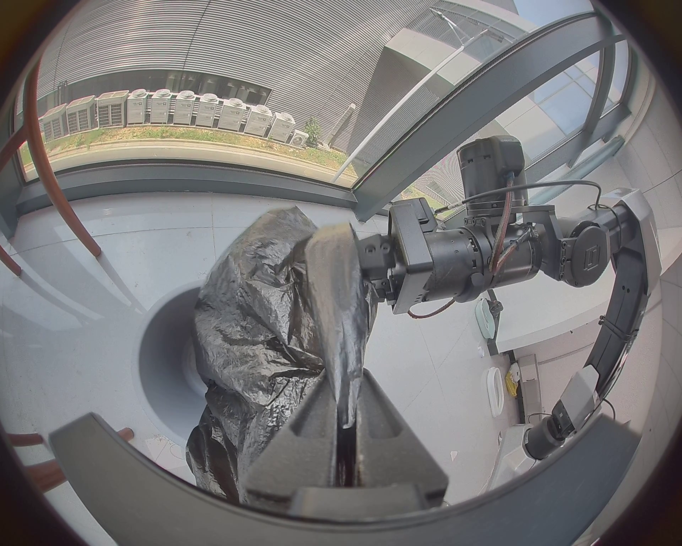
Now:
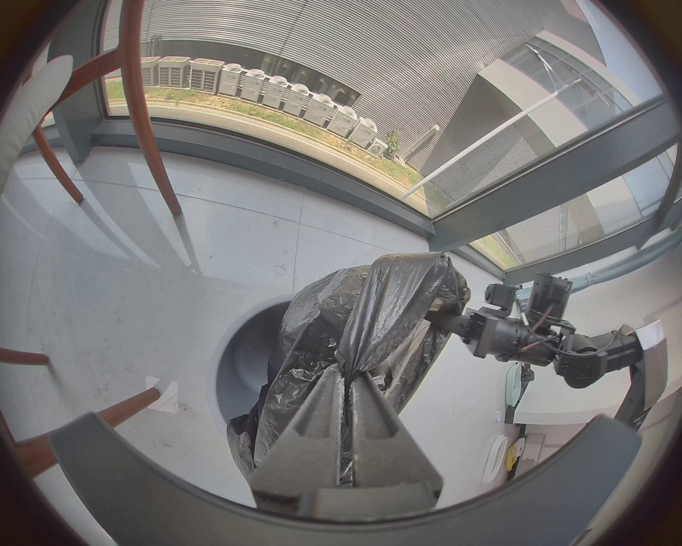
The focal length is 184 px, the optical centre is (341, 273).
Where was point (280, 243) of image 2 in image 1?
[198, 252]
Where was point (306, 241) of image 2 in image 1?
[223, 242]
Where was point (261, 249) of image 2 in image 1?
[181, 262]
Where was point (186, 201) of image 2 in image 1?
[104, 240]
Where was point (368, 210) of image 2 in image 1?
[283, 196]
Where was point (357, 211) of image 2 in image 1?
[272, 200]
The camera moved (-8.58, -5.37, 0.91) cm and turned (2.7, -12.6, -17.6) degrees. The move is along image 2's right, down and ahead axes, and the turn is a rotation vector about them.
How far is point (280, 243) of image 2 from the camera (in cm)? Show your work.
In image 1: (198, 252)
Lens distortion: too large to triangulate
Depth ≈ 48.0 cm
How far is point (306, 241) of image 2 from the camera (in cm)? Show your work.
In image 1: (223, 242)
Lens distortion: too large to triangulate
Depth ≈ 52.4 cm
